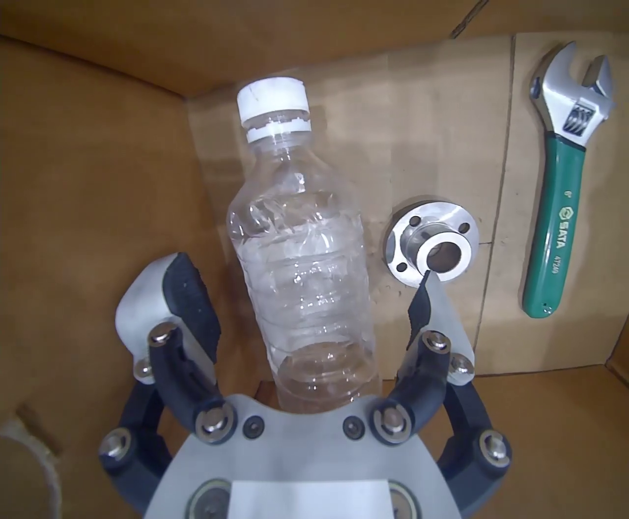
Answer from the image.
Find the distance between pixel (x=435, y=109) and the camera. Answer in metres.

Roughly 0.122 m from the viewpoint.

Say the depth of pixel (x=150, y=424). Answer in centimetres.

Roughly 7.2 cm from the viewpoint.

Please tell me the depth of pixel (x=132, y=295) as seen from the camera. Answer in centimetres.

8.6 cm.

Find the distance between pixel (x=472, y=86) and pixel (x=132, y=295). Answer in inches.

I get 7.4 in.

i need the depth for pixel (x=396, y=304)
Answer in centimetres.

Around 16.6 cm.

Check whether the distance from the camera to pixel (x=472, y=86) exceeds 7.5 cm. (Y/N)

Y

